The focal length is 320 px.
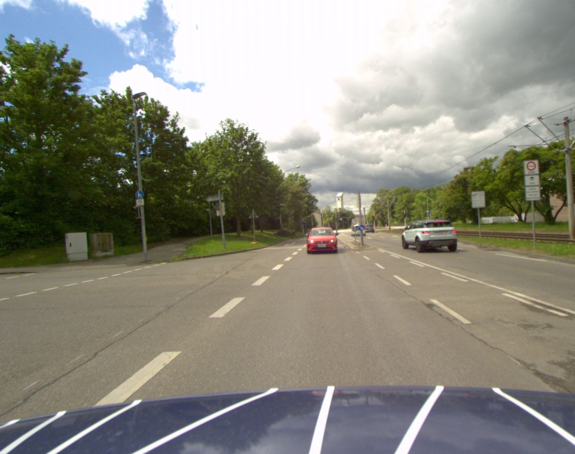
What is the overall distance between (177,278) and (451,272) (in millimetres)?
9380

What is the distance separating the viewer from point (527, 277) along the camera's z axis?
803 centimetres

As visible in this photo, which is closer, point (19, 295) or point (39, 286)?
point (19, 295)

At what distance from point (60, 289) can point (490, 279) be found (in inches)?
499

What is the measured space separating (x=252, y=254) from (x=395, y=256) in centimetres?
954

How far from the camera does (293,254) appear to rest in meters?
19.2

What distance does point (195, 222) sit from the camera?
3586 cm

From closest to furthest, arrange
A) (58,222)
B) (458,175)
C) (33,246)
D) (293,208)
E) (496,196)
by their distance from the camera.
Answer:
(33,246)
(58,222)
(496,196)
(458,175)
(293,208)

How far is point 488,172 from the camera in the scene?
115 feet

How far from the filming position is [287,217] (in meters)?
47.8

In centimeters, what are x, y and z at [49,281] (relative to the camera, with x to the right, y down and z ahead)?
(-850, 198, 1308)

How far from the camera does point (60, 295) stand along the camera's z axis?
992cm

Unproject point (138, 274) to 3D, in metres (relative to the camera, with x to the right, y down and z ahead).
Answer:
(-5.76, 1.89, 13.75)

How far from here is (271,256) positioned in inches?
735

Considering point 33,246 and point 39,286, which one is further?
point 33,246

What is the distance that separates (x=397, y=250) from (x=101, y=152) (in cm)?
1972

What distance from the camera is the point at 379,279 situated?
9332 mm

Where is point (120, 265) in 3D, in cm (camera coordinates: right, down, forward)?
(-802, 187, 1717)

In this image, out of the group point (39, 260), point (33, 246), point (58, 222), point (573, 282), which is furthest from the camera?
point (58, 222)

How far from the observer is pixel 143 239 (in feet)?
92.1

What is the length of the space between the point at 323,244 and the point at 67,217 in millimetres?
18022

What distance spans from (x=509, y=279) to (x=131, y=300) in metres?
9.85

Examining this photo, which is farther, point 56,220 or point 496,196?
point 496,196
